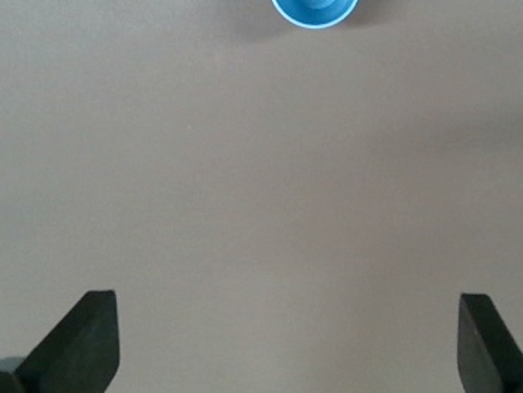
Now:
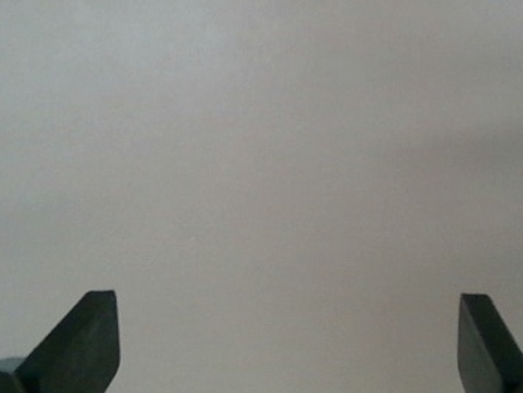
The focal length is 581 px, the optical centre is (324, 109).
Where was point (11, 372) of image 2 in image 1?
on the gripper
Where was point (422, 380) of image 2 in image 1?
[403, 249]
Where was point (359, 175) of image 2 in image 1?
[343, 62]
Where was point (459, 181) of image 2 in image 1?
[434, 66]
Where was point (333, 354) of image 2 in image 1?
[323, 229]
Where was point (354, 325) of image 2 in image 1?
[341, 201]
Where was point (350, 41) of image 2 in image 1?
out of view
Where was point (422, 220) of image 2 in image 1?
[401, 103]
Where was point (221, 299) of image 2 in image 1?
[219, 181]
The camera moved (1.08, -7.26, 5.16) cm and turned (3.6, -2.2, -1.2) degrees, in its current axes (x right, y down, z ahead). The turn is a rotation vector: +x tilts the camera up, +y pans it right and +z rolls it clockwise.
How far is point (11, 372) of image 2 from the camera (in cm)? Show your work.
Match in image 1: it moves with the camera, so can't triangulate
Depth ≈ 11.3 cm
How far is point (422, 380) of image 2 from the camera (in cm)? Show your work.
Match in image 1: (403, 249)
Lens distortion: small
With the camera's turn undone = (403, 249) rotated by (-3.6, 2.2, 1.2) degrees = (424, 291)
Parallax in y = 291 − 380 = -89 px
Pixels from centre = 291 − 109 = 182 px
Depth = (focal length × move down − pixels from centre × move ahead) / parallax = (581 × (-7.26) − 182 × 5.16) / (-89) = (-4218.06 − 939.12) / (-89) = -5157.18 / (-89) = 57.9 cm
